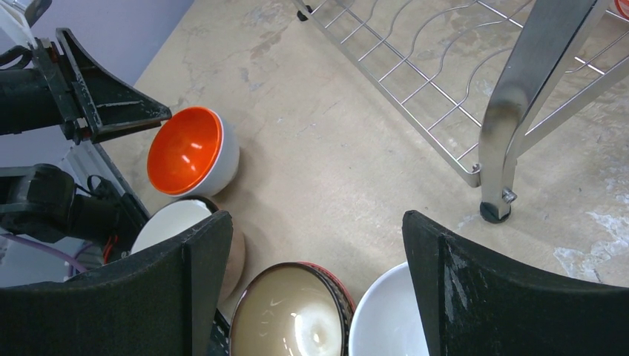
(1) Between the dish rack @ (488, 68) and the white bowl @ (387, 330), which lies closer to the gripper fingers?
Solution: white bowl
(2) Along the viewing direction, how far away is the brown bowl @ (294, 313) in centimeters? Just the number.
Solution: 29.2
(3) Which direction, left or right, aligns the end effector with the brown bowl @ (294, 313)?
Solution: left
